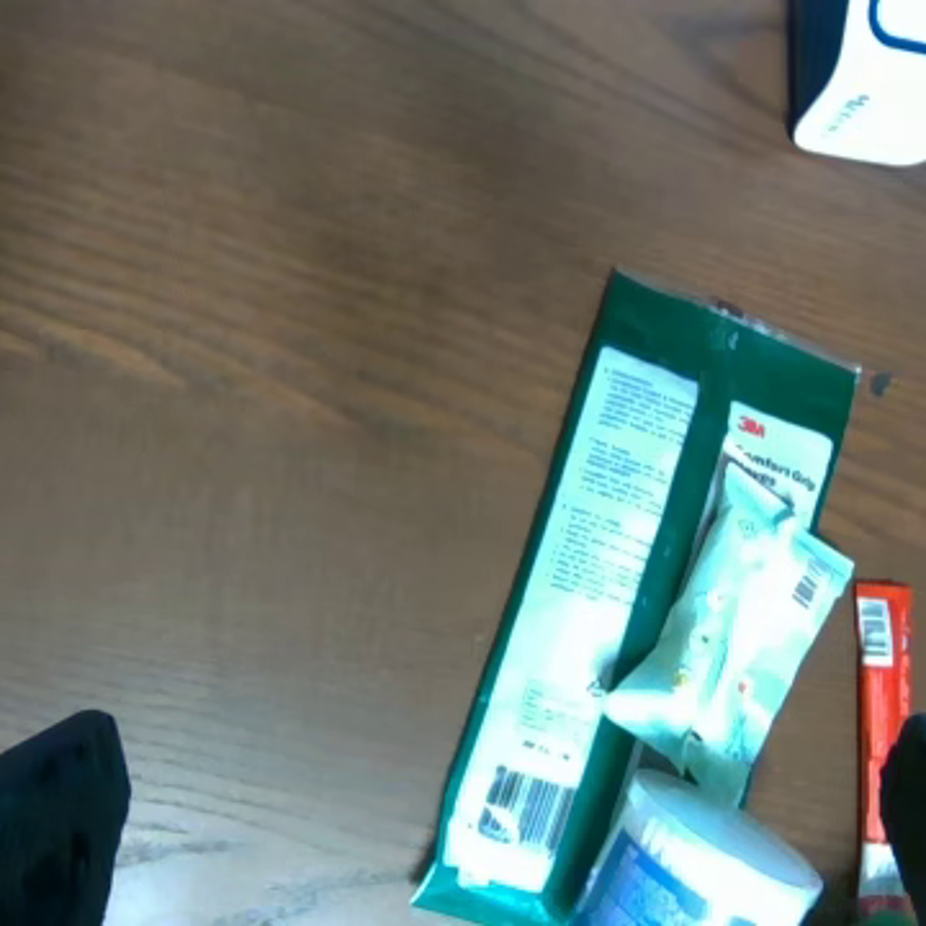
A cursor meant for the barcode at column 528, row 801 was placed on the packet at column 700, row 695 by mistake. Which direction, as seen in this photo, corrects it: right or left?
left

If the photo were rotated 180 degrees, which side of the barcode would the packet at column 700, row 695 be on, right or left?
left

